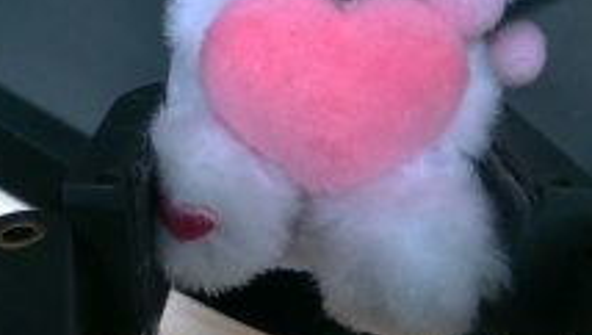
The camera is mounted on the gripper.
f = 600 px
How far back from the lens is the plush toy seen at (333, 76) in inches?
2.5 in.
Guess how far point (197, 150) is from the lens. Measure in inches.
2.9 in from the camera.
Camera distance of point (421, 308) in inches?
About 2.8 in from the camera.
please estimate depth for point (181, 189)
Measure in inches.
3.0 in from the camera.
